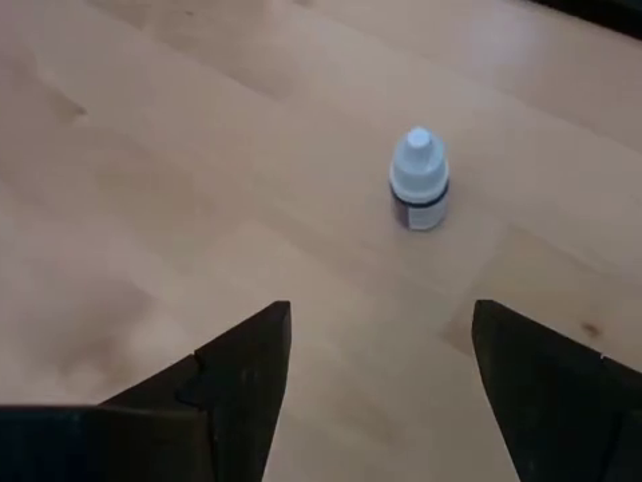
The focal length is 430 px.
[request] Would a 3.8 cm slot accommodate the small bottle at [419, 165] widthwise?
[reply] yep
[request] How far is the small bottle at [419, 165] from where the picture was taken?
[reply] Approximately 122 mm.
